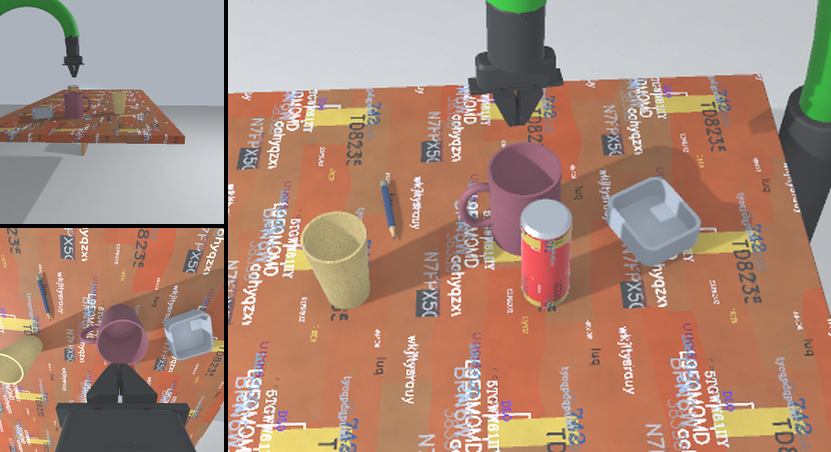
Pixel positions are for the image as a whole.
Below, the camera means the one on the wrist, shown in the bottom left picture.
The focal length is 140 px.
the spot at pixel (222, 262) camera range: 26.7 cm
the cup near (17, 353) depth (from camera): 25.9 cm
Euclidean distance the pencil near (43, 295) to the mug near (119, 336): 18.3 cm
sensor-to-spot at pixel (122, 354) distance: 26.9 cm
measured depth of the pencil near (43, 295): 28.8 cm
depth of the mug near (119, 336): 33.0 cm
